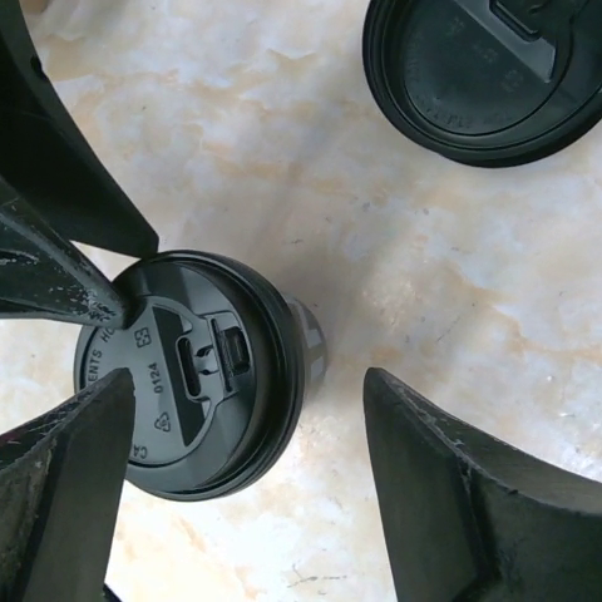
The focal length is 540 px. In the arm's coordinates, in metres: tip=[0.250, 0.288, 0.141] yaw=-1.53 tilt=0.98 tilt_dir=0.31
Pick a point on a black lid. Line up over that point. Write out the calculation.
Black lid: pixel (497, 74)
Spot straight below the gripper: (276, 374)
Gap right in the picture: about 0.069 m
Gap up in the picture: about 0.109 m
Picture right, in the arm's axes = (cos(yaw), sin(yaw)) = (cos(-1.53), sin(-1.53)) = (0.041, -0.999)
Picture up, in the arm's axes = (-sin(yaw), cos(yaw)) = (0.999, 0.041)
Move = gap right * picture right + gap up * picture up = 0.069 * (0.041, -0.999) + 0.109 * (0.999, 0.041) = (0.112, -0.064) m
Goal = tip + move = (0.250, 0.288) + (0.112, -0.064) = (0.362, 0.224) m
Length of the move = sqrt(0.112^2 + (-0.064)^2) = 0.129 m
Lined up already (within 0.02 m)? 0.129 >= 0.02, so no
